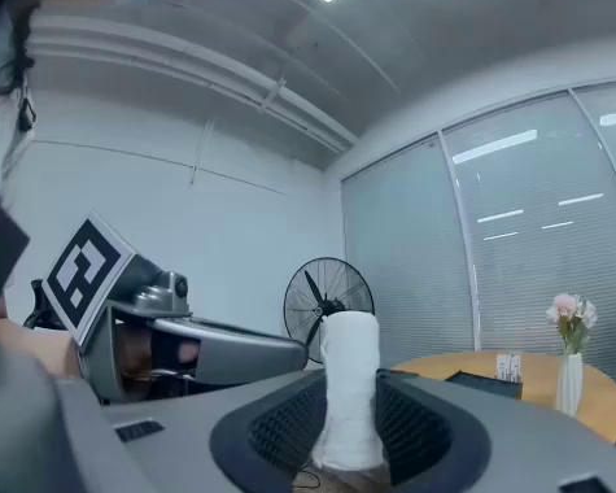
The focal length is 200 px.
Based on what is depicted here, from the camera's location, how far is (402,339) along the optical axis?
1337mm

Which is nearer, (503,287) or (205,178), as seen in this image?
(503,287)

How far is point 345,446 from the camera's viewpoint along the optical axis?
76mm

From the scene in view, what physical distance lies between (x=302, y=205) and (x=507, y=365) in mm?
2186

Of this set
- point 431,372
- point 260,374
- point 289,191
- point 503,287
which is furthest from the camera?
point 289,191

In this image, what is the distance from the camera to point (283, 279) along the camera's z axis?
1.871 meters

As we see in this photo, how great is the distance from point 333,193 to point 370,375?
2368 mm

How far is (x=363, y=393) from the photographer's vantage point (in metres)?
0.090

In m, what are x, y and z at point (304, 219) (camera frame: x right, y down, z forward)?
(-0.046, -0.294, 2.196)

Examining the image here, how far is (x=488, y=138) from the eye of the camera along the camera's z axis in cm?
99.6

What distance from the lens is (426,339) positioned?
3.849ft

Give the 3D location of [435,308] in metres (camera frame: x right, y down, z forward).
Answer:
(0.905, 0.434, 1.171)

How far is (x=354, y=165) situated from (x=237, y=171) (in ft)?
4.048

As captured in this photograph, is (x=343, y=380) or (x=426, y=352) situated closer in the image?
(x=343, y=380)

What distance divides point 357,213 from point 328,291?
2.958ft

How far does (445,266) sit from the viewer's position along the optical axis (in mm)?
1164

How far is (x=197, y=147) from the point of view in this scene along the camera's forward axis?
174.0cm

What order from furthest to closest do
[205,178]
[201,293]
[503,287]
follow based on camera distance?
[205,178] → [201,293] → [503,287]

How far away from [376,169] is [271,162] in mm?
1136

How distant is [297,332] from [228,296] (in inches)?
25.73

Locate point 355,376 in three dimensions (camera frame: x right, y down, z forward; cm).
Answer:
(2.5, 7.5, 9.5)

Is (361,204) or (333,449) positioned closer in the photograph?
(333,449)

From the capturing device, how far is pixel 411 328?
4.227ft
